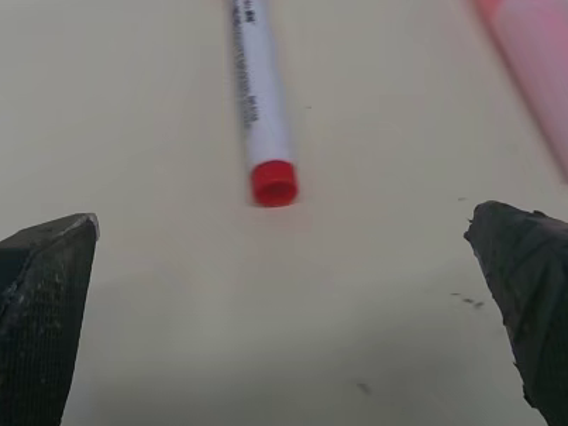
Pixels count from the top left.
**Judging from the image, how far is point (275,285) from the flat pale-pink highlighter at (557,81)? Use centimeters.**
12 centimeters

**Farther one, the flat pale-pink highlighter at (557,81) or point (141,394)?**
The flat pale-pink highlighter at (557,81)

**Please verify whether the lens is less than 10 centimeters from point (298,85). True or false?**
False

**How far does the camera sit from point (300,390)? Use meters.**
0.12 meters

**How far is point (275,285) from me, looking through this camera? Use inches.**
5 inches

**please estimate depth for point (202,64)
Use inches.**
7 inches

